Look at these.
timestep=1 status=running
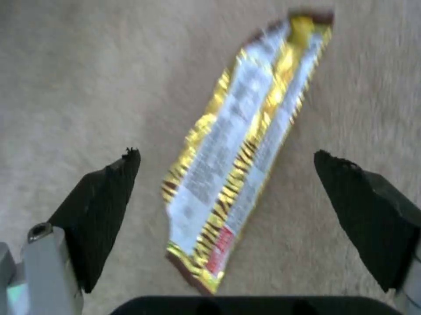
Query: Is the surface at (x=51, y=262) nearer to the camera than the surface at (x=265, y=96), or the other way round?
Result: The surface at (x=51, y=262).
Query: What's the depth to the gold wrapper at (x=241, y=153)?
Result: 18.1 cm.
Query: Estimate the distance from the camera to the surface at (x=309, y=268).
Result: 17.6 cm.
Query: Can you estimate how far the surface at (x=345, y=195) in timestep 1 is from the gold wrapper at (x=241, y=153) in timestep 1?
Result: 9.2 cm.
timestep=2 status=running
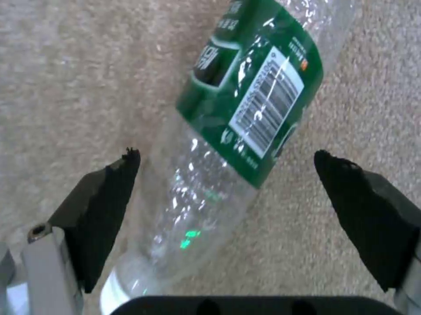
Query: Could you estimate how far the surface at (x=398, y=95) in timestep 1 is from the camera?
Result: 17.7 cm.
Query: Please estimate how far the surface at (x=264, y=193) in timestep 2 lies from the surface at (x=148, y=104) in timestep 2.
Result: 9.3 cm.
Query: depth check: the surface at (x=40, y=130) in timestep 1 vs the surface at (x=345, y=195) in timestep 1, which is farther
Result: The surface at (x=40, y=130) in timestep 1.
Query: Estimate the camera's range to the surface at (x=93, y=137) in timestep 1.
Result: 22.3 cm.
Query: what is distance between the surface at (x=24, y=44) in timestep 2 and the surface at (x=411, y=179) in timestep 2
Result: 27.9 cm.
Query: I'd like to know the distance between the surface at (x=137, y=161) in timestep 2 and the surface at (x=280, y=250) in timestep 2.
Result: 11.0 cm.
